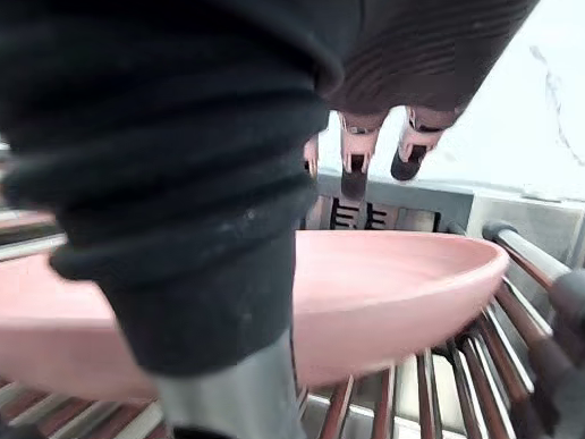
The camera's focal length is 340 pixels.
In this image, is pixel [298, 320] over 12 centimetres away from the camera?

No.

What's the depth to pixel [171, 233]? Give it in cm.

5.0 centimetres.

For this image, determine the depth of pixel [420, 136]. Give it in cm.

14.2 centimetres.

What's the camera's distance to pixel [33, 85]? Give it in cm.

4.2 centimetres.

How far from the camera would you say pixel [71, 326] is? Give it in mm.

78 millimetres.

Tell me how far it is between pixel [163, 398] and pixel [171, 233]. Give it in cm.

3.2 centimetres.

